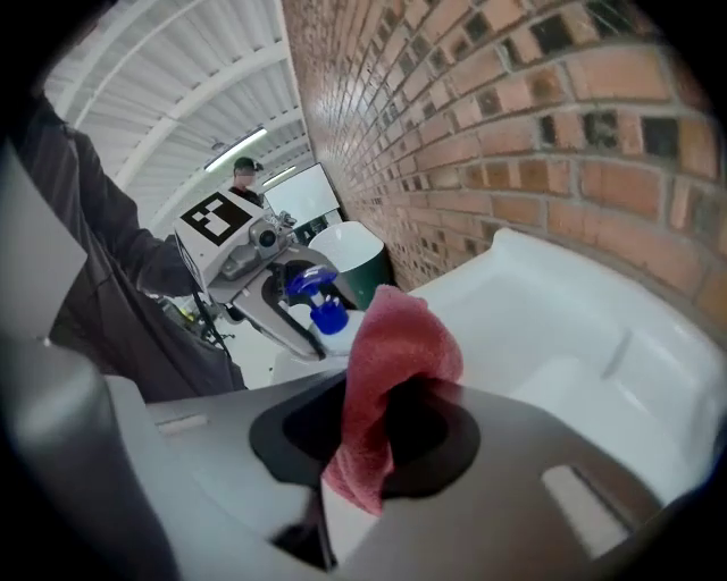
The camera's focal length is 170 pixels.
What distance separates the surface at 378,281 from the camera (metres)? The photo places the surface at 378,281 at a depth of 1.458 m.
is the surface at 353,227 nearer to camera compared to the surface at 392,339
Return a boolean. False
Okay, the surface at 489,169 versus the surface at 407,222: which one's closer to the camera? Looking at the surface at 489,169 and the surface at 407,222, the camera sits closer to the surface at 489,169.
